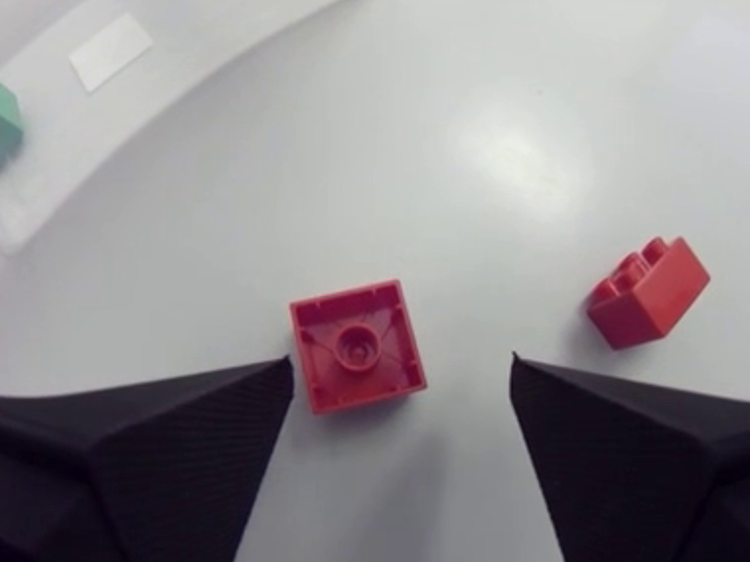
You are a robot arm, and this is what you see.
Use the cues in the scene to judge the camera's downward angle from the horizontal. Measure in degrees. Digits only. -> 76
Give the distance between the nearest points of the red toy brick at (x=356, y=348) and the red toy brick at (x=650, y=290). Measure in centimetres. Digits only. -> 6
